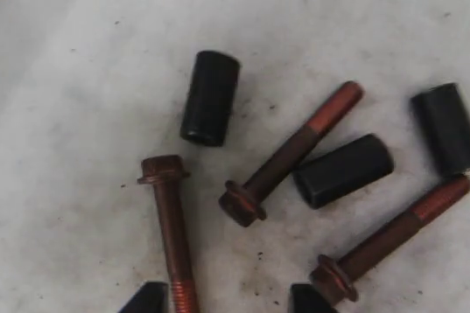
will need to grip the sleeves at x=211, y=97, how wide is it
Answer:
1.7cm
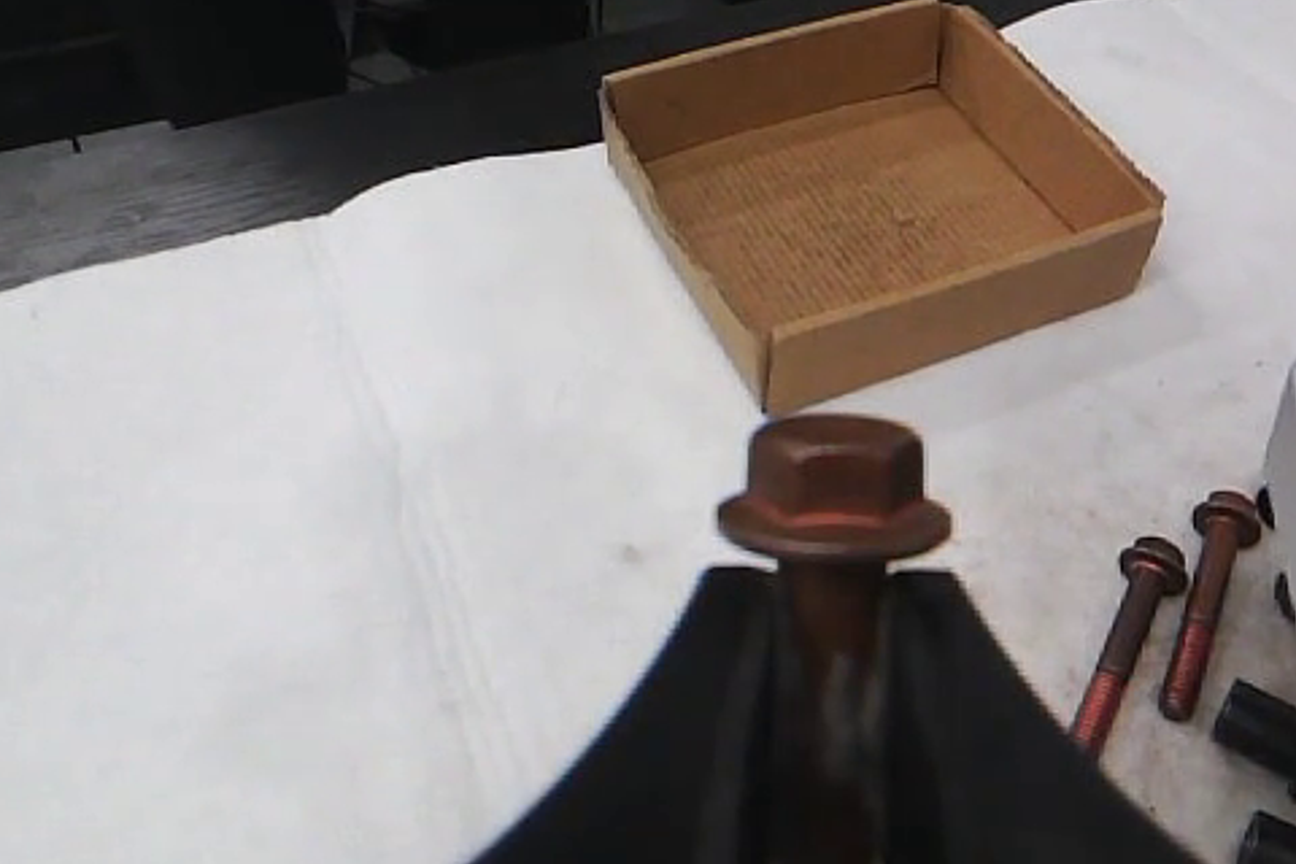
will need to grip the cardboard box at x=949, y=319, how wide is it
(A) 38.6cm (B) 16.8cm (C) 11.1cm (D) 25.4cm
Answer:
(B) 16.8cm
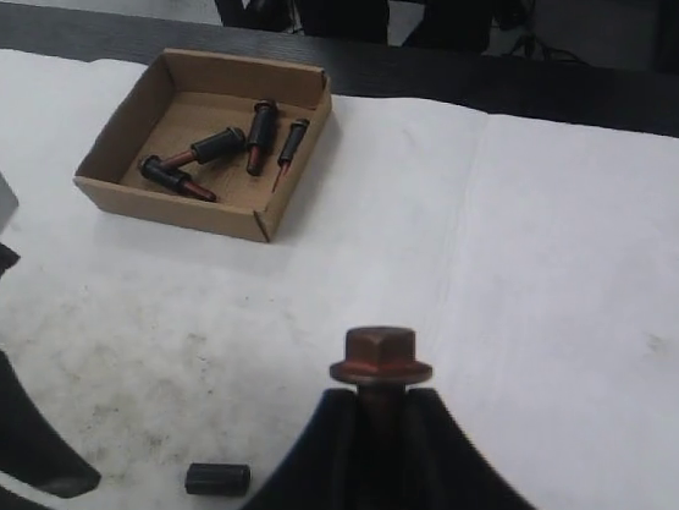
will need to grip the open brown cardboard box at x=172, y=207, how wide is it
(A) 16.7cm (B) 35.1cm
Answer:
(A) 16.7cm
